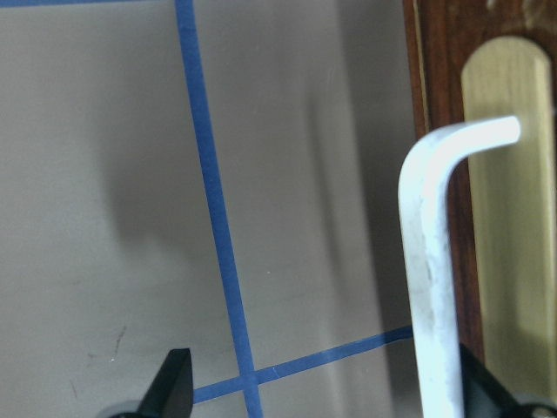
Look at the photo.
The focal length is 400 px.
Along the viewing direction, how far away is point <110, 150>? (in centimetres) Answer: The z-distance from the camera to point <110, 150> is 22.4 cm.
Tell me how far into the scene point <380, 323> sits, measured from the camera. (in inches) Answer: From the lens, point <380, 323> is about 11.5 in away.
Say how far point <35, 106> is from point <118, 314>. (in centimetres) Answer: The segment joining point <35, 106> and point <118, 314> has a length of 12.3 cm.
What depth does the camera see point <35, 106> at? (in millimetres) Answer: Point <35, 106> lies at roughly 211 mm from the camera.
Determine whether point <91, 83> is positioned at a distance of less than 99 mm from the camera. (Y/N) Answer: N
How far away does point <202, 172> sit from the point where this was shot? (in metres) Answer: The range from the camera to point <202, 172> is 0.240 m.
